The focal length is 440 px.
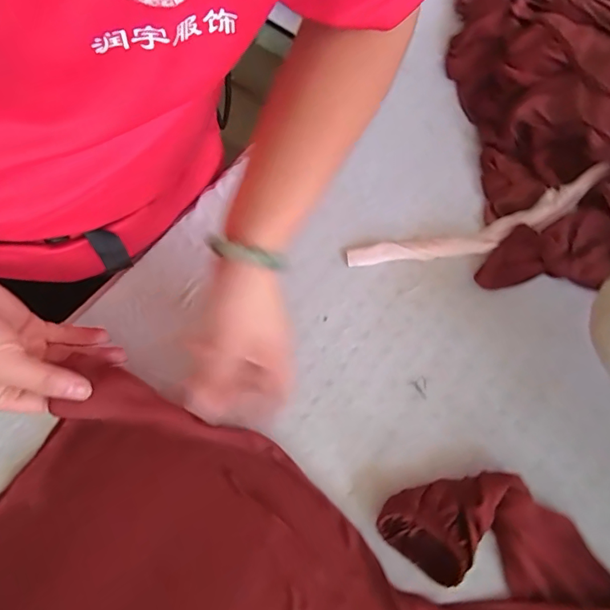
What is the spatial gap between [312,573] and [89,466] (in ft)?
0.71

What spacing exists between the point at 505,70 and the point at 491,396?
406 millimetres

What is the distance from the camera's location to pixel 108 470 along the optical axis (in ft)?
1.34

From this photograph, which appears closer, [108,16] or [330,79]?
[108,16]

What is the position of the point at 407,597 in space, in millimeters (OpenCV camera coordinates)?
(84, 240, 390)

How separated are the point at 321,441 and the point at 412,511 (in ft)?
0.32

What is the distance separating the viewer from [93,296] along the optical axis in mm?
436

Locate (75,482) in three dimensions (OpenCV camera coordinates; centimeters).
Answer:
(-20.5, 15.6, 40.1)

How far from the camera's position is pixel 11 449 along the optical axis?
405 mm

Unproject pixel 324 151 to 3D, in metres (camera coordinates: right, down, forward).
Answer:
(0.016, -0.128, 0.357)

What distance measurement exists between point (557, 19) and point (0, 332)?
73.6 cm

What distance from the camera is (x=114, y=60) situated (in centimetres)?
21.6

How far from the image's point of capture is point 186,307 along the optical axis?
0.46 metres

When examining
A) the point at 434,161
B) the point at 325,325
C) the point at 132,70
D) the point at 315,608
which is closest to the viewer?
the point at 132,70

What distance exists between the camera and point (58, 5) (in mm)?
179

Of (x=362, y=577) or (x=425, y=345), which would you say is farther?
(x=425, y=345)

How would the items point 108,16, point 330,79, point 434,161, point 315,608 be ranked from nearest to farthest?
1. point 108,16
2. point 330,79
3. point 315,608
4. point 434,161

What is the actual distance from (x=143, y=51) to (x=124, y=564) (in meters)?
0.39

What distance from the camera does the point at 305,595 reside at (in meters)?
0.39

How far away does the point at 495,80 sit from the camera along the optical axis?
0.56 meters

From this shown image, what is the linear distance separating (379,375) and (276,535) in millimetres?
173

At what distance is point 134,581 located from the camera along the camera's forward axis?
383mm

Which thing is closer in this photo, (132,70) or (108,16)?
(108,16)
